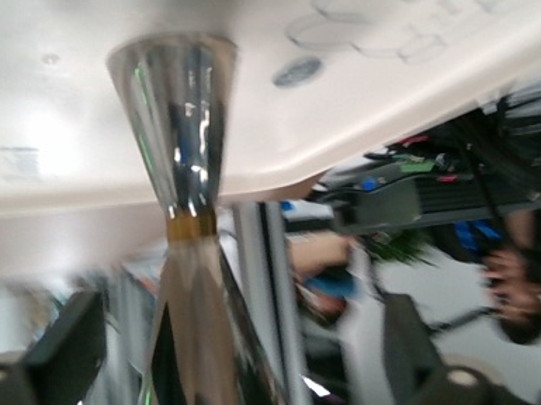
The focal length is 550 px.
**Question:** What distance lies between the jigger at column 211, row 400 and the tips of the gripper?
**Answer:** around 37 millimetres

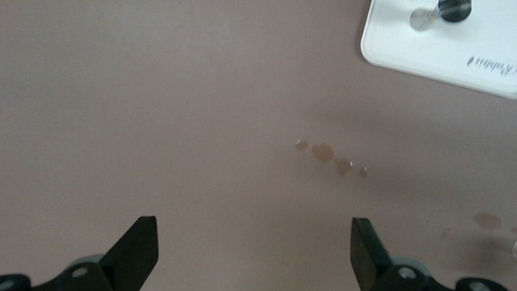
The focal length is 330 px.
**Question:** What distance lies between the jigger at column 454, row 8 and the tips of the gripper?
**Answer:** around 441 millimetres

